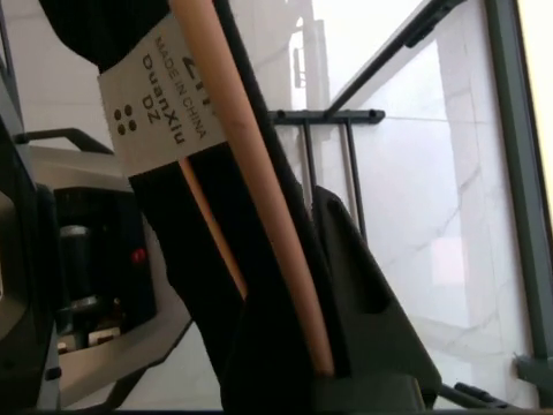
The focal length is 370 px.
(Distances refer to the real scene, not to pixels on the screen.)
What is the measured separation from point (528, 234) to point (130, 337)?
36.96 inches

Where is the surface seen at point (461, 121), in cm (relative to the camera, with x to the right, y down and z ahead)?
(47.7, -22.1, 95.1)

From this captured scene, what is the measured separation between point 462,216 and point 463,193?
5.9cm

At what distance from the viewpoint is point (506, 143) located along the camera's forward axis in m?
0.950

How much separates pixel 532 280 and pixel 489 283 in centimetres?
10.9

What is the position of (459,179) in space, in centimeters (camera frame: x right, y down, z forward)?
(46.1, -7.1, 93.2)

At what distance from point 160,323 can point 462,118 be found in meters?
0.869

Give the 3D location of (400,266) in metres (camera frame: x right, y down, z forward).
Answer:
(0.301, 0.144, 0.896)

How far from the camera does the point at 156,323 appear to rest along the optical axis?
69.2cm

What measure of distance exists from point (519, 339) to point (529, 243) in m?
0.238

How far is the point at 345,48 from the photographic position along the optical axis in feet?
3.031

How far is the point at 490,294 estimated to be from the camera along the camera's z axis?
0.907m

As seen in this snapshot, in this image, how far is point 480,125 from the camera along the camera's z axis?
0.954 meters

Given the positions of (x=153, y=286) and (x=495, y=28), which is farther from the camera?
(x=495, y=28)

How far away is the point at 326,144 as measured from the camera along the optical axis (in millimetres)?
917

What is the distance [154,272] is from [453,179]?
2.429 feet

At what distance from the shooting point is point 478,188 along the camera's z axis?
3.063 feet

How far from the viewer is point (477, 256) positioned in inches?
36.00

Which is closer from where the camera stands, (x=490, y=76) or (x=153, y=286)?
(x=153, y=286)

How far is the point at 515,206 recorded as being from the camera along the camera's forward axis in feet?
3.065
